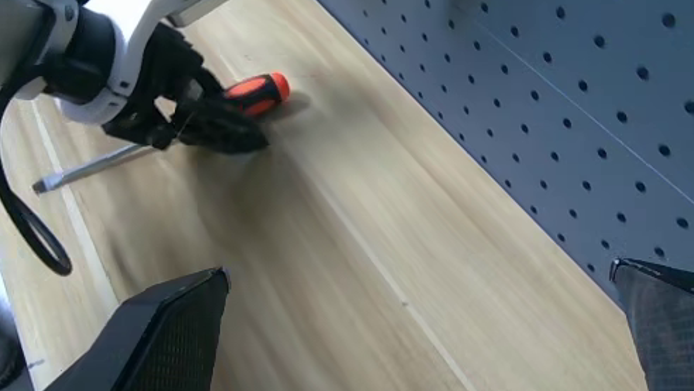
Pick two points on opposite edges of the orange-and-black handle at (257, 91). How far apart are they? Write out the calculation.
Real size ≈ 2.5 cm
Edges: (251, 78), (266, 112)
Size in the image = √((266 - 251)² + (112 - 78)²) = 37 px
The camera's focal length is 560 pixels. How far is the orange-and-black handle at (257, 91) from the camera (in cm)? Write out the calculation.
Depth = focal length × real size / size in the image = 560 × 2.5 / 37 = 37.8 cm
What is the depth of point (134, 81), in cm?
28.9
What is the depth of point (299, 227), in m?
0.333
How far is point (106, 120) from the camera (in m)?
0.305
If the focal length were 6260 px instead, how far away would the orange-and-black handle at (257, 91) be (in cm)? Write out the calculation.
Depth = focal length × real size / size in the image = 6260 × 2.5 / 37 = 423.0 cm
